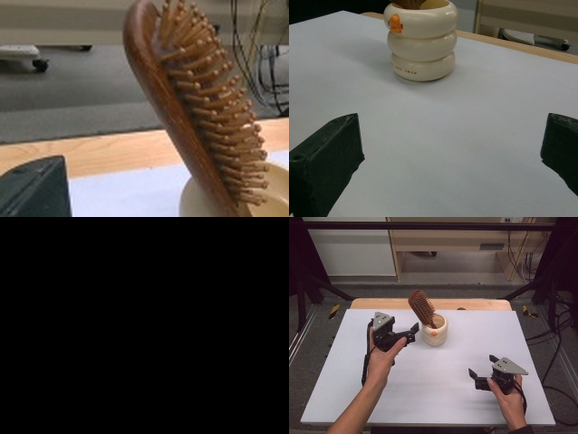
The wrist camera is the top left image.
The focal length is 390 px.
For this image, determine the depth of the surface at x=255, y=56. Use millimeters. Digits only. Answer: 1685
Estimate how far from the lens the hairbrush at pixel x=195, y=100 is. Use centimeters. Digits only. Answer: 17.6
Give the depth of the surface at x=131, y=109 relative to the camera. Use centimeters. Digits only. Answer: 172.7
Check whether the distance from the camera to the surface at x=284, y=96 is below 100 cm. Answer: No
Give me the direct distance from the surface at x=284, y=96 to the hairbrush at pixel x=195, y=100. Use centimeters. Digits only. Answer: 181.1
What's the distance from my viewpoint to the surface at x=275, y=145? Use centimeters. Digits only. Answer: 49.3
